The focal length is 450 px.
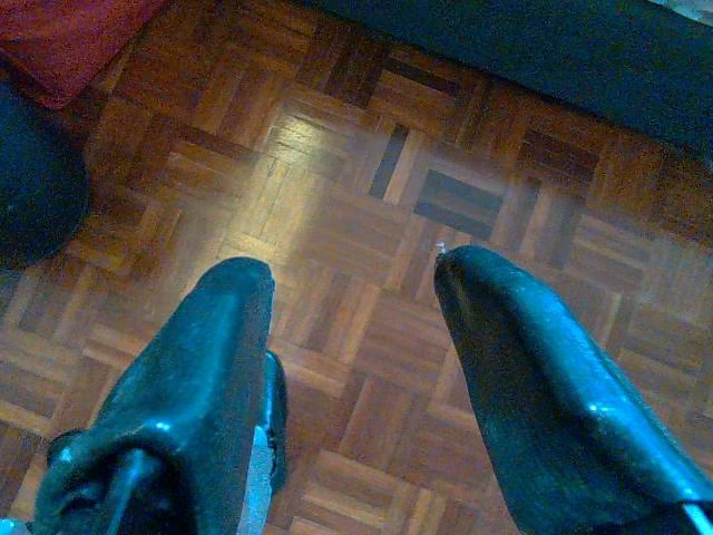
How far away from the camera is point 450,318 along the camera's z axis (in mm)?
97

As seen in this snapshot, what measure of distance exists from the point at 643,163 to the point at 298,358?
653mm

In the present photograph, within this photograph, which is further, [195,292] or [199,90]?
[199,90]

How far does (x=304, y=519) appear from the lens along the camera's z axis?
673 mm

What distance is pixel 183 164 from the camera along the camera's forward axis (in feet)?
2.30

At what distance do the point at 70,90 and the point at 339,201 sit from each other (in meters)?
0.44

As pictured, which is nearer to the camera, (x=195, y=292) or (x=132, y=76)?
(x=195, y=292)

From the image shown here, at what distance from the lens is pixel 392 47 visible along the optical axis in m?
0.73

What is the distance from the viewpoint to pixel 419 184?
2.370 feet

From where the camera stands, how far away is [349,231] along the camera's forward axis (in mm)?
709

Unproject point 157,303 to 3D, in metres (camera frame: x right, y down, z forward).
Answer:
(-0.303, 0.062, 0.684)

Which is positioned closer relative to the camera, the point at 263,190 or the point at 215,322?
the point at 215,322

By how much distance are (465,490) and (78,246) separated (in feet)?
2.29

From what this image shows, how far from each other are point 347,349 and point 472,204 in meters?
0.30

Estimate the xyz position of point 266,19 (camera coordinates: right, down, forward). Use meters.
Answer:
(-0.146, -0.396, 0.729)

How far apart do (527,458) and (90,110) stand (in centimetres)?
82.0

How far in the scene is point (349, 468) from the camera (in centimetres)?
67.9

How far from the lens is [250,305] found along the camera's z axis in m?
0.08

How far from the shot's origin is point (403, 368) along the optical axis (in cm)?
68.8

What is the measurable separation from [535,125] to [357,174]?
12.14 inches

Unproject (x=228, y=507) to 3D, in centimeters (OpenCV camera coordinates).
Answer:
(-1.9, 3.5, 6.5)
